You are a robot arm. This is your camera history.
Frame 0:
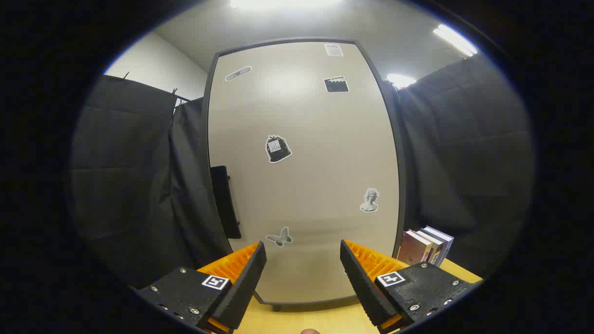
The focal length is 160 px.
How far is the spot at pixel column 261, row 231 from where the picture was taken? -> About 272mm.
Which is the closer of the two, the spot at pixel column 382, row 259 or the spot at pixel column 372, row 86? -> The spot at pixel column 382, row 259.
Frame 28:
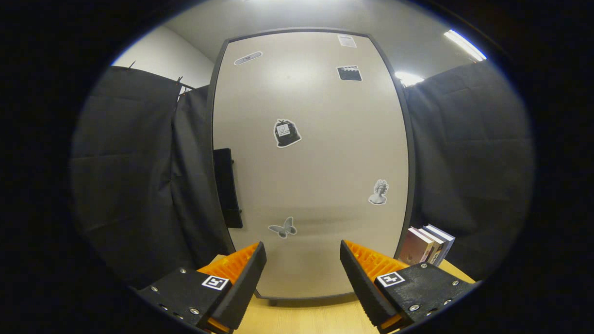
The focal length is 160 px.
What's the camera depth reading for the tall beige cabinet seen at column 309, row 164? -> About 256mm.
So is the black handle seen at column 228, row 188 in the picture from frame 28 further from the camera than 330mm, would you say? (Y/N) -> N.
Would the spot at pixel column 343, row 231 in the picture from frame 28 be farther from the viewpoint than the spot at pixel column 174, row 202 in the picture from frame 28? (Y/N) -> N.
